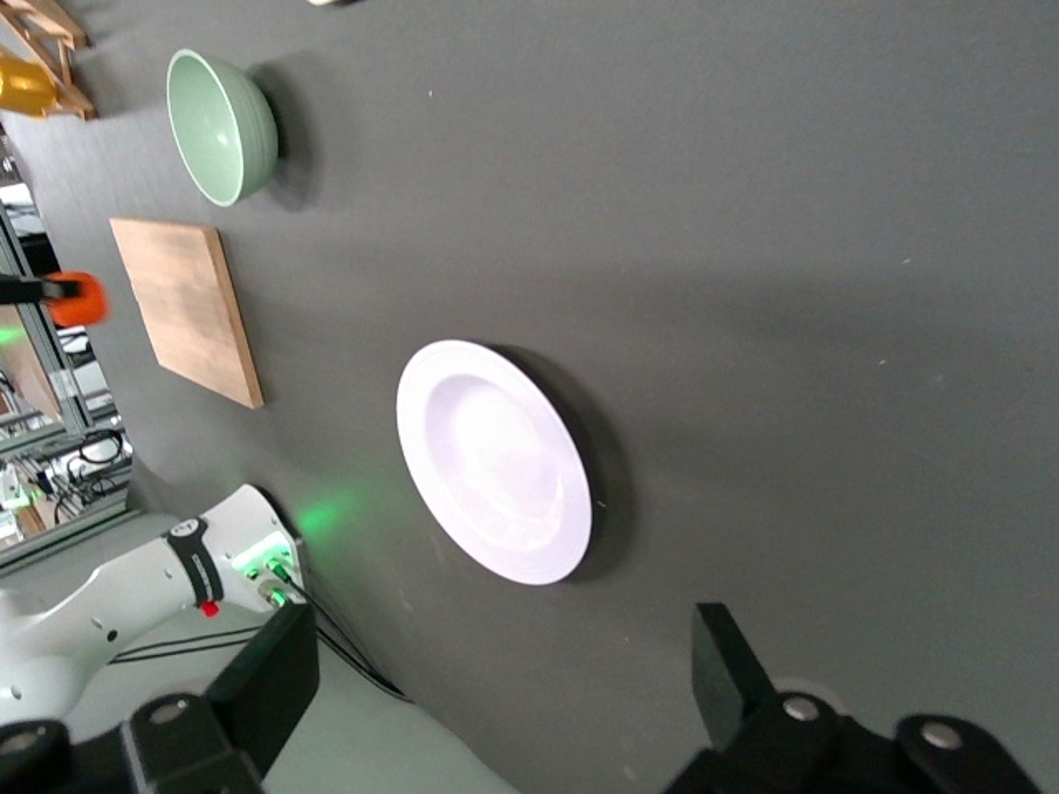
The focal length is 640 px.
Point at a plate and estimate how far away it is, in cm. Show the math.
Location: (490, 454)
Opposite edges: (434, 343), (553, 581)
Size in pixels = √((553 - 434)² + (581 - 343)²) = 266 px
Actual size ≈ 21.4 cm
Depth = focal length · actual size / size in pixels = 640 · 21.4 / 266 = 51.5 cm
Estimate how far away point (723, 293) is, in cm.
37.0
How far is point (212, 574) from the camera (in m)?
0.913
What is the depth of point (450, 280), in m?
0.521
